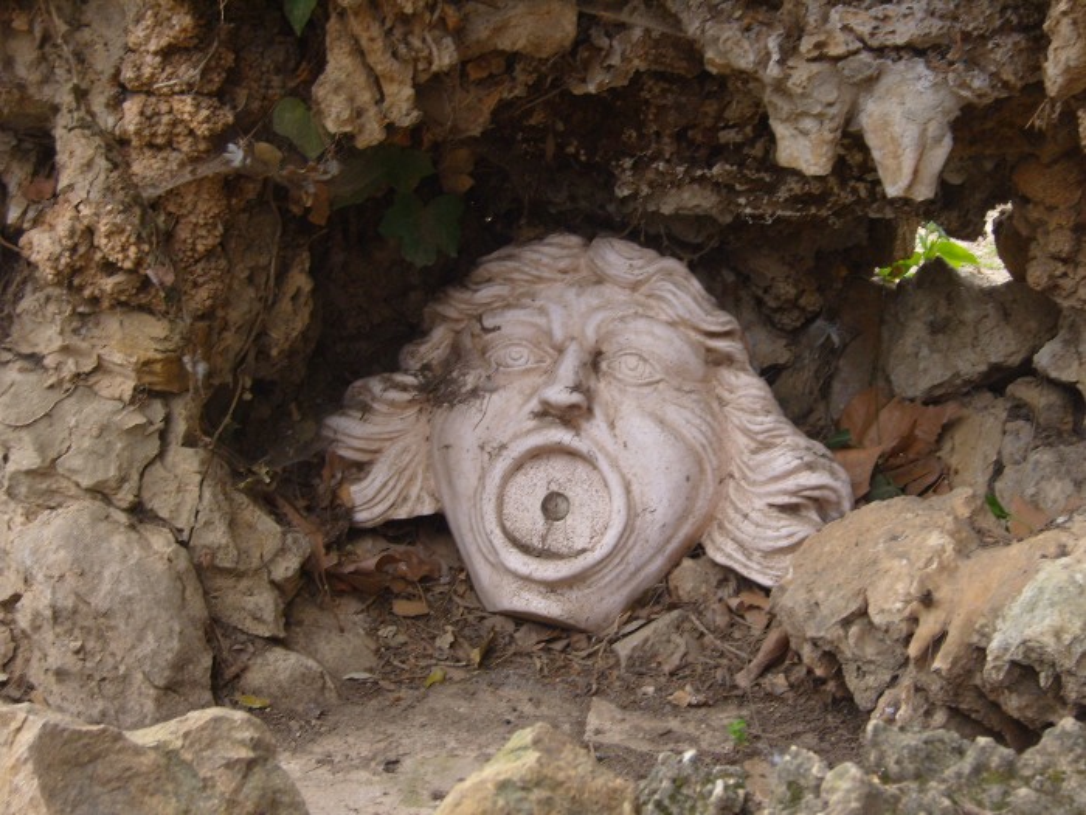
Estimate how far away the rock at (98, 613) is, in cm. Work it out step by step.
Endpoints: (102, 502), (102, 723)
Actual span ≈ 18.9 cm
Span in the image = 723 − 502 = 221 px
Focal length ≈ 2260 px
Distance = focal length × actual span ÷ span in the image = 2260 × 18.9 ÷ 221 = 193.3 cm
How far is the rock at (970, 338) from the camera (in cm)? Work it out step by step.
Endpoints: (882, 323), (1058, 323)
Actual span ≈ 17.9 cm
Span in the image = 1058 − 882 = 176 px
Distance = focal length × actual span ÷ span in the image = 2260 × 17.9 ÷ 176 = 229.9 cm
